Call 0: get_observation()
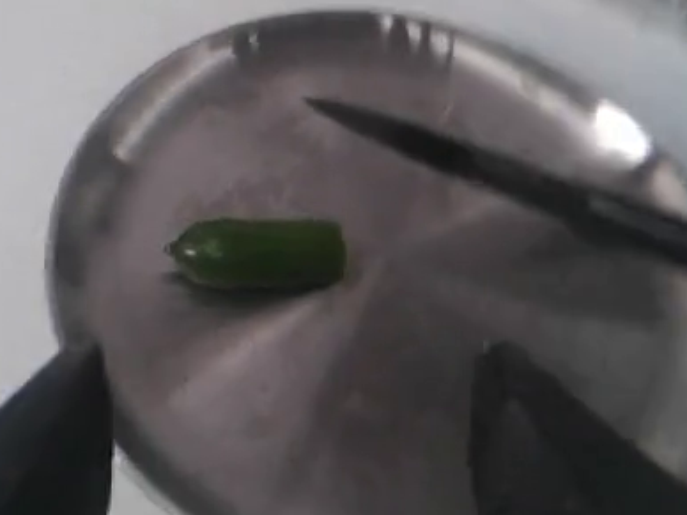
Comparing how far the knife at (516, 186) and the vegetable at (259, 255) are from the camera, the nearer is the vegetable.
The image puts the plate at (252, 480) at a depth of 28.6 centimeters.
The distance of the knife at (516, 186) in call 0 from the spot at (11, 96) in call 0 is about 21.6 centimeters.
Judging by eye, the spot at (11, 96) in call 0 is 36.0 centimeters from the camera.
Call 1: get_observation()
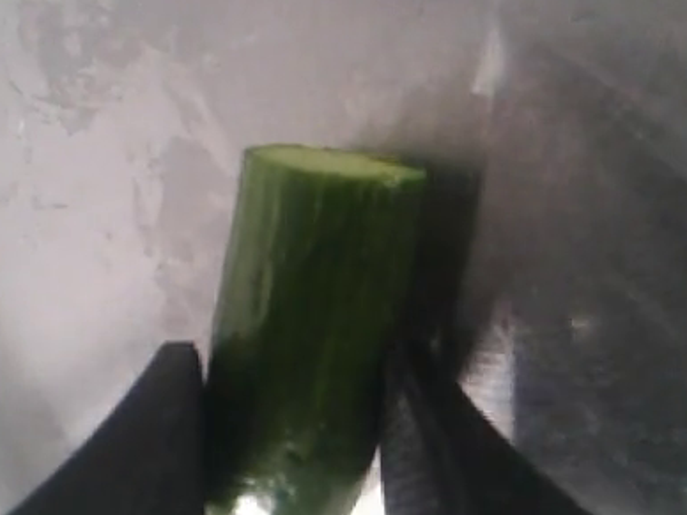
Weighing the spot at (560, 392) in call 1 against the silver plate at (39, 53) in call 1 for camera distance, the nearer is the spot at (560, 392) in call 1.
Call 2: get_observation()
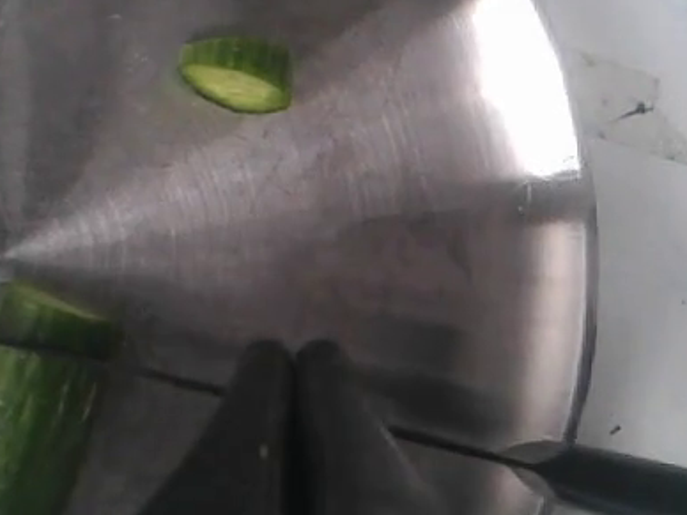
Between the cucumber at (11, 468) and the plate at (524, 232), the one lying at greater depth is the plate.
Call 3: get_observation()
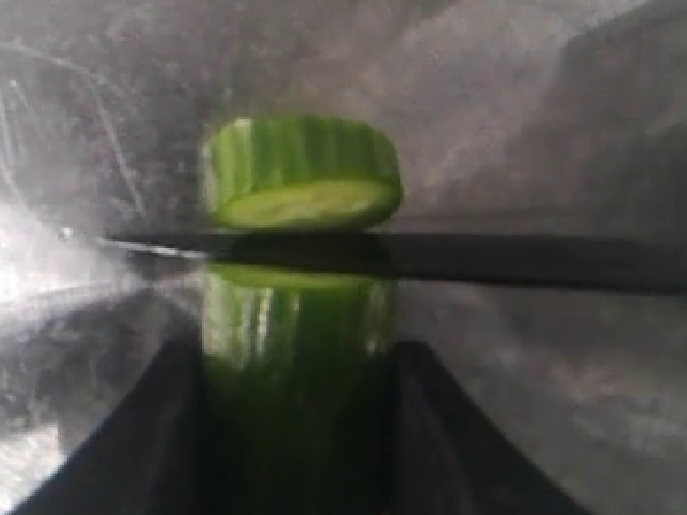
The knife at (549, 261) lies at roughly 13.1 centimeters from the camera.
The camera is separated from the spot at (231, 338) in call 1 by 11.2 centimeters.
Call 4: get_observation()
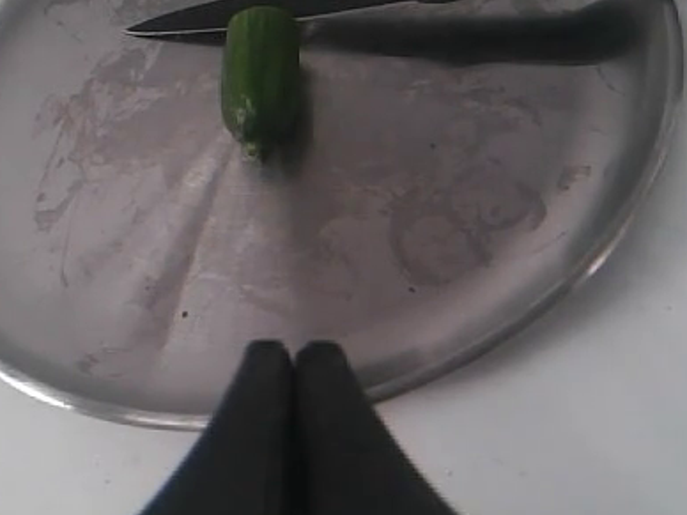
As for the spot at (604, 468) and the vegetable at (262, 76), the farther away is the vegetable at (262, 76).
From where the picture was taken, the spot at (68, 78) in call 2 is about 17.4 centimeters away.
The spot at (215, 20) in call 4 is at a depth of 29.9 centimeters.
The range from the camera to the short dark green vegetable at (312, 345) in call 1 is 10.9 centimeters.
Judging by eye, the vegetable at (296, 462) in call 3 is 10.3 centimeters from the camera.
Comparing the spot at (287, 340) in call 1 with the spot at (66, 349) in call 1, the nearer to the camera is the spot at (287, 340) in call 1.
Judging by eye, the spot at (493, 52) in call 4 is 27.6 centimeters from the camera.
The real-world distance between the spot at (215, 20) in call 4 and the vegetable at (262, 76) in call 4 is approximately 5.2 centimeters.
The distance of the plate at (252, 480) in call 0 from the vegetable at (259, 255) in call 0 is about 7.4 centimeters.
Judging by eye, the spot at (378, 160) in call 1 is 12.4 centimeters from the camera.
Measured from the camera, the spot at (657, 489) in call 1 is 11.9 centimeters away.
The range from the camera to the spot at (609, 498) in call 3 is 13.9 centimeters.
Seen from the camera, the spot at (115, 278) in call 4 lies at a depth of 25.1 centimeters.
